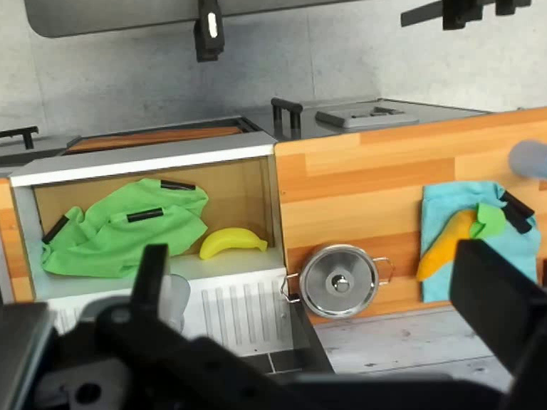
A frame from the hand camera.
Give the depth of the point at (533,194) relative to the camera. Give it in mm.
It's roughly 694 millimetres from the lens.

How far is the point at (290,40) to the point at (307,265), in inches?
~26.7 inches

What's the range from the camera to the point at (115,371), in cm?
About 10.8 centimetres.

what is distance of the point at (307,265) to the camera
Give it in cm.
The point at (307,265) sits about 64.9 centimetres away.

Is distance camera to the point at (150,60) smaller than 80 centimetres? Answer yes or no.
no

